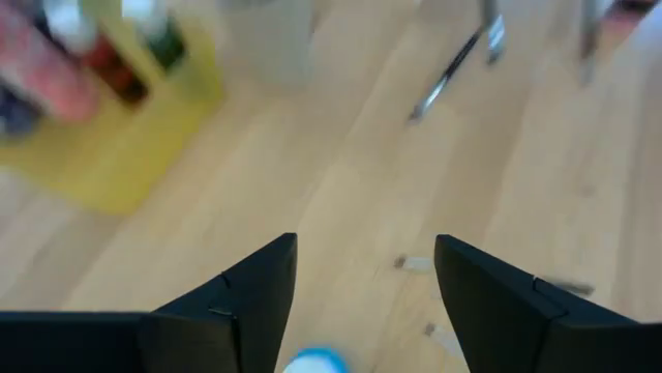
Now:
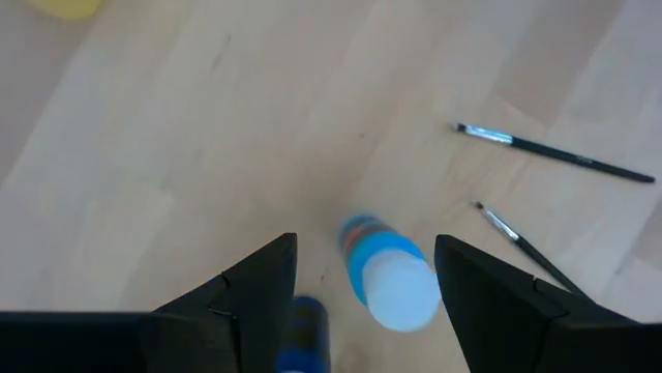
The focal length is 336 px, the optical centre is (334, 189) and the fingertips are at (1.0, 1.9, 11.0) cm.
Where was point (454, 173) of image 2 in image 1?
[402, 301]
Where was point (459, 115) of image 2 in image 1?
[397, 251]
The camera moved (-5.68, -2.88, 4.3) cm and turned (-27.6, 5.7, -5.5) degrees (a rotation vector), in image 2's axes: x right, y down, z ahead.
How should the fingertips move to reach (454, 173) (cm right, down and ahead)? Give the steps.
In image 1: (402, 301)
Lens distortion: small
Corrected for the turn = (402, 301) rotated by (27.6, -5.7, 5.5) degrees = (362, 139)
Disparity in x = 362 - 454 = -92 px
Pixels from centre = 362 - 334 = 28 px
Depth = (focal length * move right - pixels from centre * move ahead) / disparity = (336 * (-5.68) - 28 * 4.3) / (-92) = (-1908.48 - 120.4) / (-92) = -2028.88 / (-92) = 22.1 cm
Right of the camera = (x - centre x) * depth / focal length = (454 - 334) * 22.1 / 336 = 7.9 cm
Down from the camera = (y - centre y) * depth / focal length = (173 - 189) * 22.1 / 336 = -1.1 cm
Offset = (right, down, depth) - fingertips = (7.9, -1.1, 22.1) - (1.0, 1.9, 11.0) = (6.9, -3.0, 11.1) cm
Would closing now pinch that exact spot? no
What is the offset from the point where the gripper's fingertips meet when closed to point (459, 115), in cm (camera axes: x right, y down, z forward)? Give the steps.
In image 1: (397, 251)
Lens distortion: small
Corrected for the turn = (397, 251) rotated by (27.6, -5.7, 5.5) degrees = (365, 90)
Disparity in x = 365 - 459 = -94 px
Pixels from centre = 365 - 334 = 31 px
Depth = (focal length * move right - pixels from centre * move ahead) / disparity = (336 * (-5.68) - 31 * 4.3) / (-94) = (-1908.48 - 133.3) / (-94) = -2041.78 / (-94) = 21.7 cm
Right of the camera = (x - centre x) * depth / focal length = (459 - 334) * 21.7 / 336 = 8.1 cm
Down from the camera = (y - centre y) * depth / focal length = (115 - 189) * 21.7 / 336 = -4.8 cm
Offset = (right, down, depth) - fingertips = (8.1, -4.8, 21.7) - (1.0, 1.9, 11.0) = (7.1, -6.7, 10.7) cm
Would closing now pinch that exact spot? no
